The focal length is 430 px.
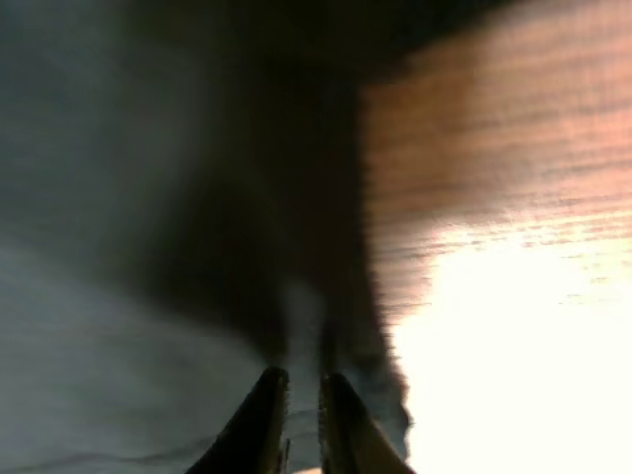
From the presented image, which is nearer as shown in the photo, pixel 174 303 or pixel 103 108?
pixel 103 108

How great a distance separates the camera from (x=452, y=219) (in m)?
0.076

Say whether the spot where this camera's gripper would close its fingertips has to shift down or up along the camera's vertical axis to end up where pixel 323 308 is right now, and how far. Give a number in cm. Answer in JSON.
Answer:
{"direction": "up", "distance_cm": 1.9}

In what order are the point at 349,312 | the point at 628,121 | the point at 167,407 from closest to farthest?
the point at 628,121, the point at 349,312, the point at 167,407

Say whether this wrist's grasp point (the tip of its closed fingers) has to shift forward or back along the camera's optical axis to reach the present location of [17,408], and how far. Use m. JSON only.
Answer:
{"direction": "forward", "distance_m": 0.037}

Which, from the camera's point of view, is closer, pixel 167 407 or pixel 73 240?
pixel 73 240

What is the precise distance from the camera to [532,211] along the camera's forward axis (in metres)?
0.073

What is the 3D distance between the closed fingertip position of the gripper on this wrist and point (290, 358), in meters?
0.008

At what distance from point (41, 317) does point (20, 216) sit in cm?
3.0

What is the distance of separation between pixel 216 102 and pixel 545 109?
0.051m

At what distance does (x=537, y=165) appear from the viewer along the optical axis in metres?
0.069

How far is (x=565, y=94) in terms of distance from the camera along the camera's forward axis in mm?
63

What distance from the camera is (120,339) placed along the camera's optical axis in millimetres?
106

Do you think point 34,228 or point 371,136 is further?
point 34,228

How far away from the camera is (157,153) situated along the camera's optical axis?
7.8 cm

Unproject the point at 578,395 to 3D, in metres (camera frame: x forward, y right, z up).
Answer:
(0.093, 0.057, -0.034)

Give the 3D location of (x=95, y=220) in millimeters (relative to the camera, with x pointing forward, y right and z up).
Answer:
(88, -46, 3)

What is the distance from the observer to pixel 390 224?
7.8 centimetres

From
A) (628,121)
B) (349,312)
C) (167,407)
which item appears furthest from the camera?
(167,407)

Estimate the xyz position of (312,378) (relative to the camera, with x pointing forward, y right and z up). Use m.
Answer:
(0.103, -0.001, -0.034)

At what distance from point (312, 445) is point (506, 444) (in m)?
0.049

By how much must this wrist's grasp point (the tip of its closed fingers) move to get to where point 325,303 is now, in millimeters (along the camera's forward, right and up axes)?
(-5, 5, 20)

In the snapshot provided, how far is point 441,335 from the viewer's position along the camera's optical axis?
0.295ft

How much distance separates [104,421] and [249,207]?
9.3 centimetres

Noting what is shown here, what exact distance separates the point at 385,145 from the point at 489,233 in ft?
0.081

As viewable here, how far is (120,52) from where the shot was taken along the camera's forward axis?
69mm

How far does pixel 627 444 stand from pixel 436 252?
0.228 feet
